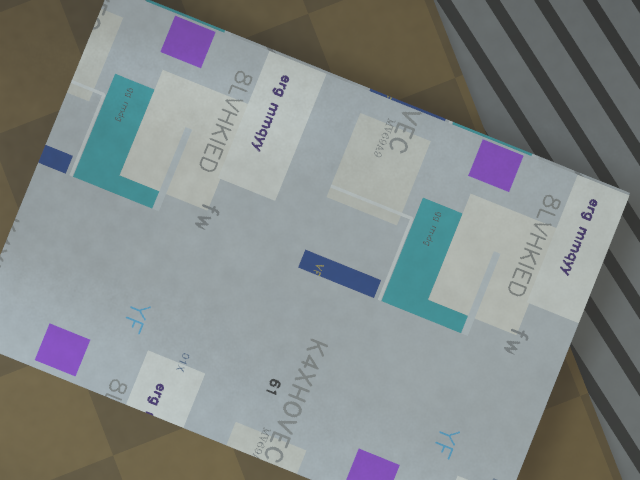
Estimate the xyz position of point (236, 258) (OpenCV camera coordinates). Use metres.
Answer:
(-0.027, 0.006, 0.445)

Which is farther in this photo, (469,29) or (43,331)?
(469,29)

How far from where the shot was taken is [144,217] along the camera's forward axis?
1.461 ft

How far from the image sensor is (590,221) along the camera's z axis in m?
0.445

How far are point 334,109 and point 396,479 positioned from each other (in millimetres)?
123

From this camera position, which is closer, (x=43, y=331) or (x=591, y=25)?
(x=43, y=331)

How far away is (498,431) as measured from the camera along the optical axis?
443 millimetres

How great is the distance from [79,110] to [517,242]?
0.151 m

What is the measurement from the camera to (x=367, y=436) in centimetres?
44.3

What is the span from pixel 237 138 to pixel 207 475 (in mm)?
118

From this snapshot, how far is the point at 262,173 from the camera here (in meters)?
0.446

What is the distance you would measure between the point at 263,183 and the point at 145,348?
0.067 meters

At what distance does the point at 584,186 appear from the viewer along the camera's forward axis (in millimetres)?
445

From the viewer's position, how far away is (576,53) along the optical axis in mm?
475

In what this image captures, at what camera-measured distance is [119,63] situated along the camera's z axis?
447 mm

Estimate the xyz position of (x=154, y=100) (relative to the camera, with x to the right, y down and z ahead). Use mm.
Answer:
(-55, -46, 446)

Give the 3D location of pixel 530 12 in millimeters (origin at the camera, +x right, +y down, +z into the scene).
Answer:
(74, -80, 475)

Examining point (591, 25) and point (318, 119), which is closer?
point (318, 119)

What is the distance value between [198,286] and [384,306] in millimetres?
61

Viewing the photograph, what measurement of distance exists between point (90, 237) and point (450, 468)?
14.0cm

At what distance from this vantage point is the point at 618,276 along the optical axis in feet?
1.551
